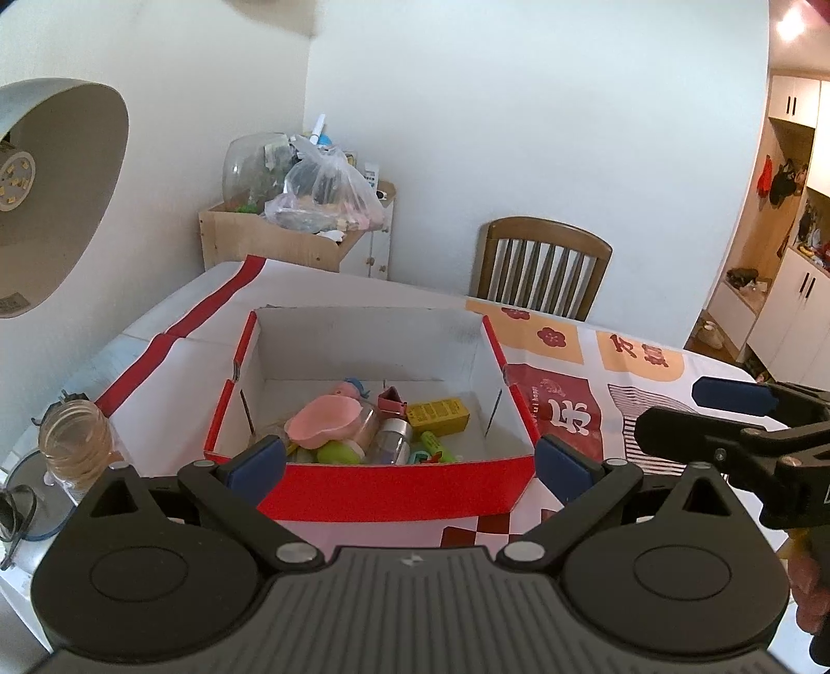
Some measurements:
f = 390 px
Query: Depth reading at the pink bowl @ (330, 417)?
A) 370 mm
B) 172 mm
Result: A
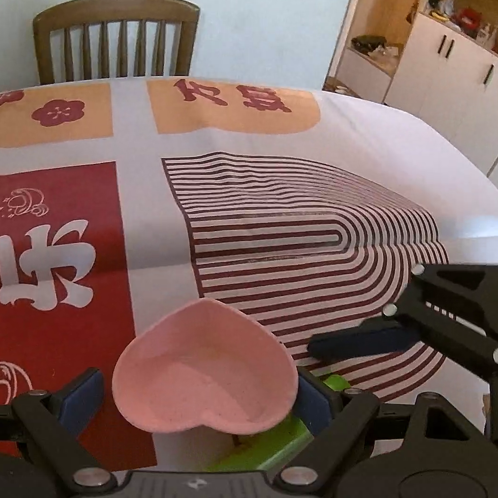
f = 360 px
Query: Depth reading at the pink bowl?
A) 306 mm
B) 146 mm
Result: B
